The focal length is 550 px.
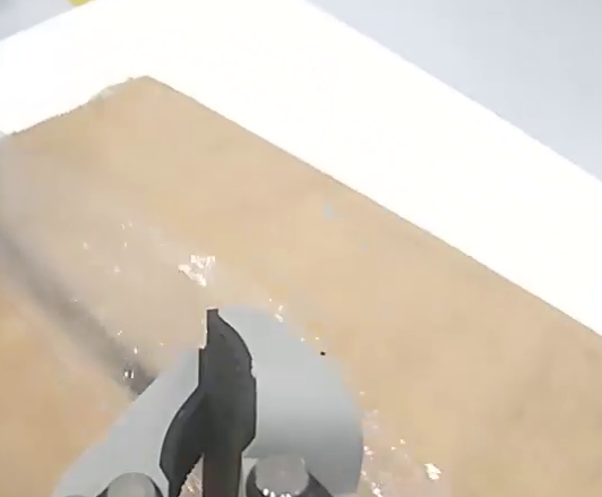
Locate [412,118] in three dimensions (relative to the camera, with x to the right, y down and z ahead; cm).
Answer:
(9.2, -11.1, 52.5)

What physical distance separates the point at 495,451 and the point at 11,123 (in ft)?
1.75

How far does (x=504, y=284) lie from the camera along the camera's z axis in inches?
7.89

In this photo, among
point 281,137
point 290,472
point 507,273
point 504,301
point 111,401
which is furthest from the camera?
point 281,137

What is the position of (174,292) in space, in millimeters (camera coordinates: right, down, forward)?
(-46, 16, 186)

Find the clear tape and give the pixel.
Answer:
[40,275]

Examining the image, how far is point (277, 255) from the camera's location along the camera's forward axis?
203mm

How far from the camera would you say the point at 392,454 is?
0.15m

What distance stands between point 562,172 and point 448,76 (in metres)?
1.20

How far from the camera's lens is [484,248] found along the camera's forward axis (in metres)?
0.43

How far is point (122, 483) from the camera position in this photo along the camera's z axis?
0.253 feet

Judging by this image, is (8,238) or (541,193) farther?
(541,193)

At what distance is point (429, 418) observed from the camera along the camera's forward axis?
0.533 ft

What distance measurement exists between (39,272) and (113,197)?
0.04 meters

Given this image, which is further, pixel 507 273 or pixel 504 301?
pixel 507 273

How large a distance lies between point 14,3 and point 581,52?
1.73m

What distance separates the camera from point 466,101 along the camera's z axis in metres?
0.54

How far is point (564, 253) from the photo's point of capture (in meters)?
0.43
